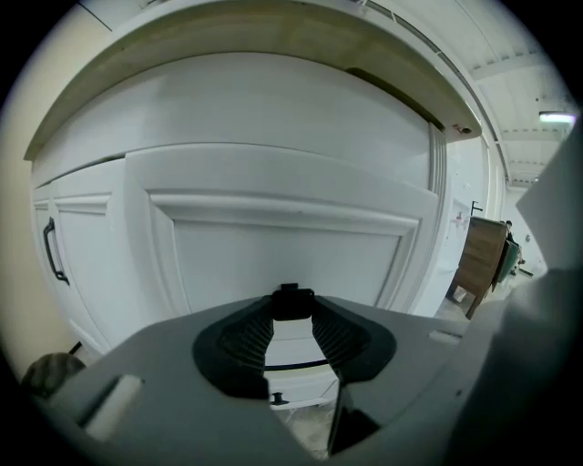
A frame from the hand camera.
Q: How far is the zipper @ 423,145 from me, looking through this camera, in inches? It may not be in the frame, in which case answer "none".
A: none
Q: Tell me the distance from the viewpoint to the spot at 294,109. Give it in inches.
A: It's roughly 2.9 inches from the lens.
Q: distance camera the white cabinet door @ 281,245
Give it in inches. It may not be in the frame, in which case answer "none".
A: The white cabinet door @ 281,245 sits about 4.1 inches away.
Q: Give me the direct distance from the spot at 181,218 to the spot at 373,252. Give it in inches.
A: Roughly 6.3 inches in a straight line.
